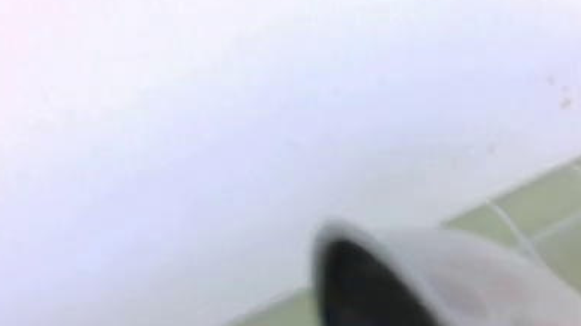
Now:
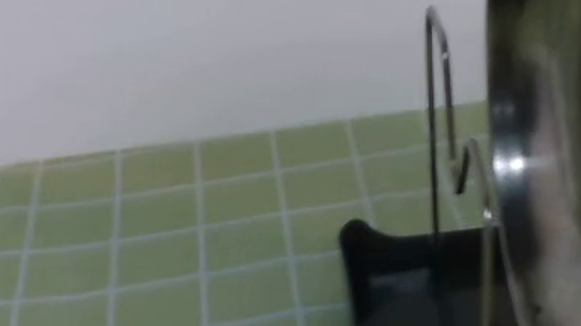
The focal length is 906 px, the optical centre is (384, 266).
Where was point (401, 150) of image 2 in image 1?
out of view
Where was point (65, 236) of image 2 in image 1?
out of view
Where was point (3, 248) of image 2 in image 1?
out of view
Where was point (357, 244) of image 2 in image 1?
out of view
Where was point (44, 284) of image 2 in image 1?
out of view
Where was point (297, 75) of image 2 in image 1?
out of view
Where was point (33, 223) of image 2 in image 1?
out of view
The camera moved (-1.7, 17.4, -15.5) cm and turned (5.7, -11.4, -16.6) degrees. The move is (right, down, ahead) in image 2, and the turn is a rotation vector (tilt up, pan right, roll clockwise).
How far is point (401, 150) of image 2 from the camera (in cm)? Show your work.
In image 1: out of view, so can't triangulate
Depth by eye ≈ 60.1 cm
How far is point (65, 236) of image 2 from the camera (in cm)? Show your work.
In image 1: out of view, so can't triangulate
Depth by eye ≈ 55.7 cm
